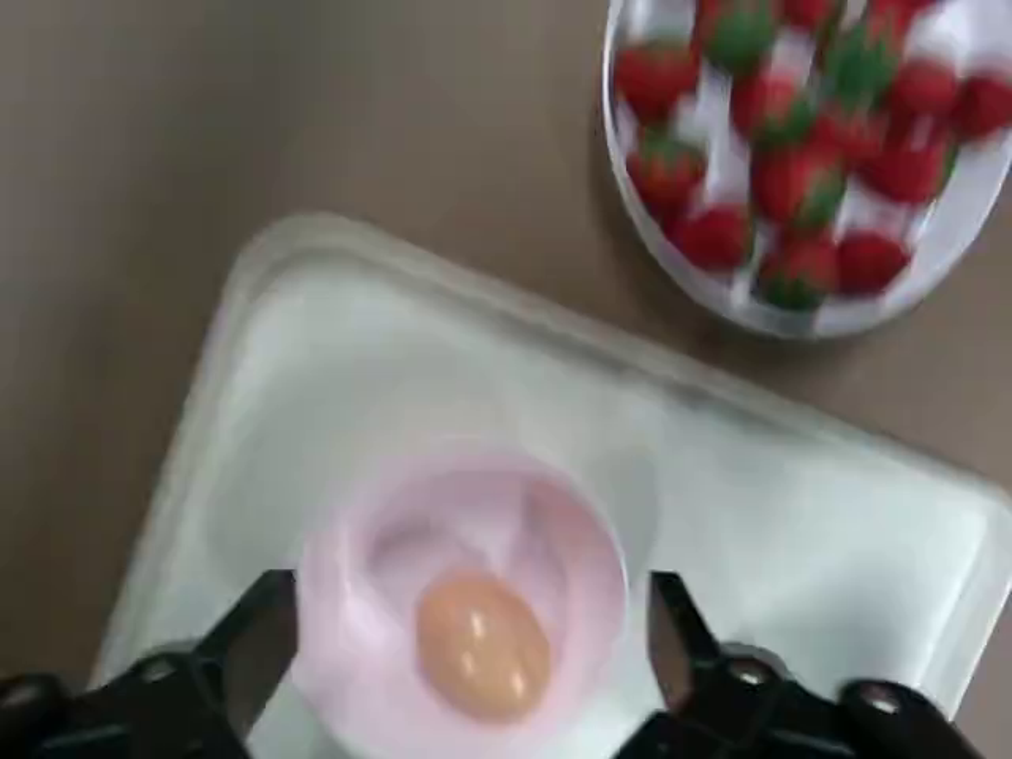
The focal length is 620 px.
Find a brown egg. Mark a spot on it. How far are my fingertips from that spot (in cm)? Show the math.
Where the fingertips would meet: at (476, 587), depth ~ 15.6 cm
Brown egg: at (478, 642), depth ~ 22.6 cm
Forward = object depth - fingertip depth = 22.6 - 15.6 = 7.0 cm
Right of the fingertips ~ -0.3 cm
Down from the fingertips ~ 4.4 cm
Total distance = sqrt(forward**2 + right**2 + down**2) = sqrt(7.0**2 + (-0.3)**2 + 4.4**2) = 8.3 cm
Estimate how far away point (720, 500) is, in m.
0.267
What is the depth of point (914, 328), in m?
0.284
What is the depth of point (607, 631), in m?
0.237
